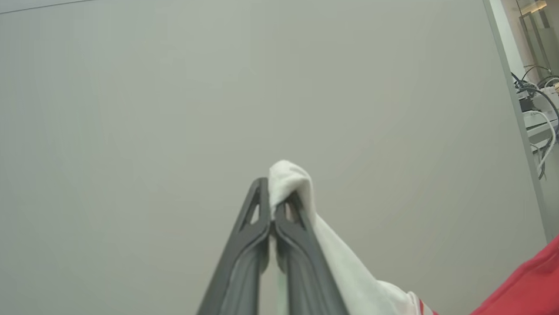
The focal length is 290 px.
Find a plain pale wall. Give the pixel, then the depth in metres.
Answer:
[121, 113], 0.461 metres

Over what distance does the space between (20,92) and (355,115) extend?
0.587m

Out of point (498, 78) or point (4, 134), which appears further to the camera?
point (498, 78)

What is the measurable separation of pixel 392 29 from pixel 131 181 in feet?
1.985

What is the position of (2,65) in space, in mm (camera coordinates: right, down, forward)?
(-450, -151, 425)

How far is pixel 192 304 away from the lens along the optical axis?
1.455 ft

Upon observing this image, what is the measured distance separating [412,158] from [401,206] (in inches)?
4.05

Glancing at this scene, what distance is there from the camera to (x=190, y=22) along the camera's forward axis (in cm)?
51.8

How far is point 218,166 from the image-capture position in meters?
0.488

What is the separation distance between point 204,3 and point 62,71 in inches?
10.84

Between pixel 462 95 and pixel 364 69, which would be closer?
pixel 364 69

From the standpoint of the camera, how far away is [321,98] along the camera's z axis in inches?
22.16

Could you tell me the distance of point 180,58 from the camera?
503 mm

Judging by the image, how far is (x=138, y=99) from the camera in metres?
0.472

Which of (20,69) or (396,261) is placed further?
(396,261)

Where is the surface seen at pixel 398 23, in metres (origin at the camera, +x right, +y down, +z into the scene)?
(0.260, -0.292, 0.645)

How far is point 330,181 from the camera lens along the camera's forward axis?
54.2cm

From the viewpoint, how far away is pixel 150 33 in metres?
0.496
